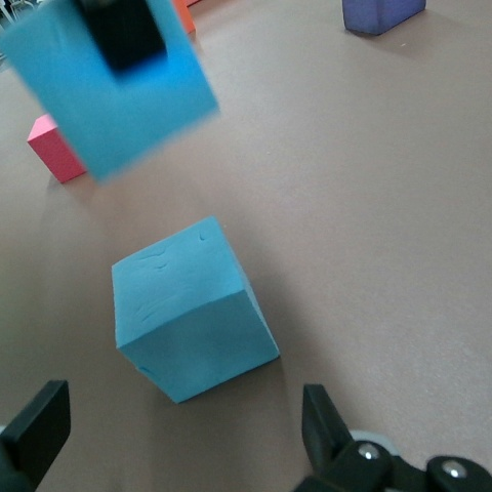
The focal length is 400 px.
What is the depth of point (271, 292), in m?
0.240
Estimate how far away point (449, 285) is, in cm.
20.0
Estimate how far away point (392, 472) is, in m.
0.097
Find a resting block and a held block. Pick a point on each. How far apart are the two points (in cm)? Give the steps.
Resting block: at (188, 308), depth ≈ 17.5 cm
Held block: at (107, 87), depth ≈ 13.5 cm
Difference across the image ≈ 8.5 cm
Depth difference = 17.5 - 13.5 = 4.0 cm
Straight-line distance = √(difference across the image² + depth difference²) = √(8.5² + 4.0²) = 9.4 cm
